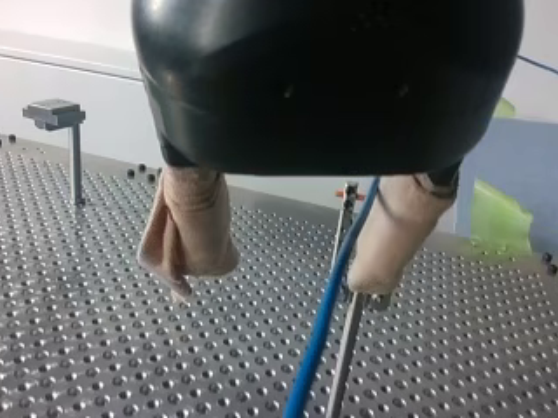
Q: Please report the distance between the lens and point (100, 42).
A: 140.5cm.
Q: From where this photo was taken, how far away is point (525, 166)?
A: Somewhere near 90.0cm.
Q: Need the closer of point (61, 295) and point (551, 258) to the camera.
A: Point (61, 295) is closer to the camera.
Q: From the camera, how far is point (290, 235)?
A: 60.5cm.
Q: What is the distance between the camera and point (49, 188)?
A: Roughly 63.2cm from the viewpoint.
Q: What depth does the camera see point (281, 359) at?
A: 39.8cm from the camera.
